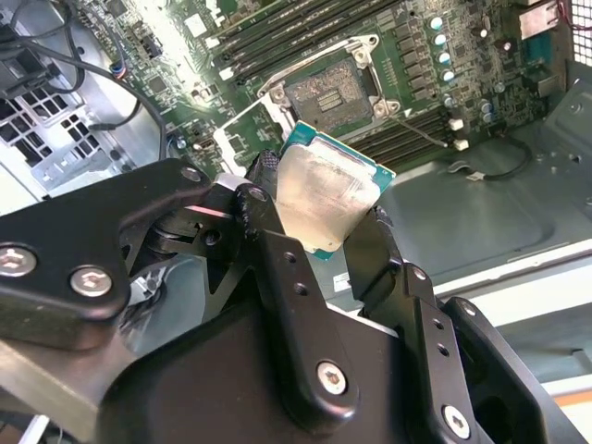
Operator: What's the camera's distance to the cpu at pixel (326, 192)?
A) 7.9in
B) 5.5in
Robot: B
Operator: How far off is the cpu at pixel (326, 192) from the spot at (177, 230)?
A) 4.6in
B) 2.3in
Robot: B
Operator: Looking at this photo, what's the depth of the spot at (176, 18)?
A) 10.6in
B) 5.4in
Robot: A
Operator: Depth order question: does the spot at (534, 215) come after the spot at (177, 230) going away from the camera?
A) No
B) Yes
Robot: B
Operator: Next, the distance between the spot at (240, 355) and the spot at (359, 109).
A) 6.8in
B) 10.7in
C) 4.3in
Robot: B
